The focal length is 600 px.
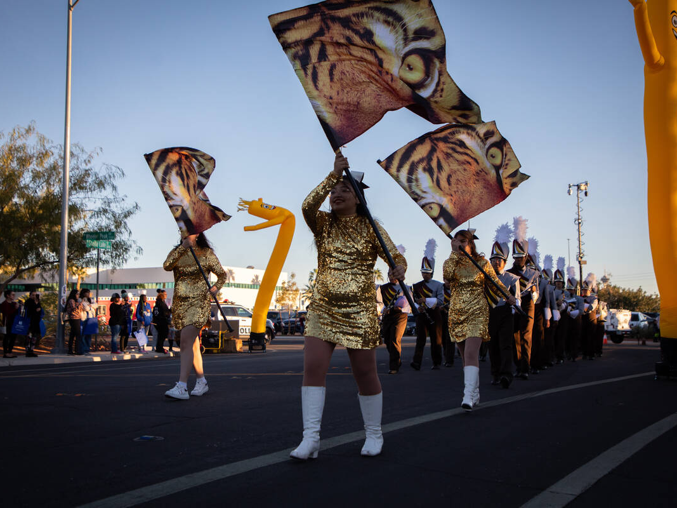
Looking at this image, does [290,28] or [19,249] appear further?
[19,249]

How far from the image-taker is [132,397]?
23.7ft

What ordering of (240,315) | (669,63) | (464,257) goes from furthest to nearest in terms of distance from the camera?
(240,315) → (669,63) → (464,257)

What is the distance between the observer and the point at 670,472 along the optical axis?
3780mm

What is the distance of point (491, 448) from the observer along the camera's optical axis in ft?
14.5

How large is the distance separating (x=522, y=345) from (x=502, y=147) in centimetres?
428

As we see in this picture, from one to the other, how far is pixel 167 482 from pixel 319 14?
361cm

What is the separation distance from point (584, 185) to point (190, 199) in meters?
54.5

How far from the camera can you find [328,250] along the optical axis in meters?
4.32

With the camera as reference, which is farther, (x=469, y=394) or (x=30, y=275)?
(x=30, y=275)

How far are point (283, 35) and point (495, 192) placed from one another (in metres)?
3.72

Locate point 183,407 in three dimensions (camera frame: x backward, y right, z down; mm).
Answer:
(-6359, -1633, 1616)

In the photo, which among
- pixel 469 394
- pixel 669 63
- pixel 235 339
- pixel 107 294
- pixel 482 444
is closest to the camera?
pixel 482 444

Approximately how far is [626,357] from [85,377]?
14.7 metres

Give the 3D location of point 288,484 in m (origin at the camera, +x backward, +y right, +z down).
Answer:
(-3.42, -0.28, 1.31)

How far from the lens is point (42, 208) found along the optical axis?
23213 millimetres

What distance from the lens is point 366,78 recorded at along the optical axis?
16.6 ft

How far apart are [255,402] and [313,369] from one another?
2.97 metres

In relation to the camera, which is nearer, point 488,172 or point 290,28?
point 290,28

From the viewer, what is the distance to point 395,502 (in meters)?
3.12

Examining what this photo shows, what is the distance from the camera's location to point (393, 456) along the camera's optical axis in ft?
13.5

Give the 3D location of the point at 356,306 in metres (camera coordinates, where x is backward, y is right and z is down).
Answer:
(-4.21, 0.12, 0.37)

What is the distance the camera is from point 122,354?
1751cm
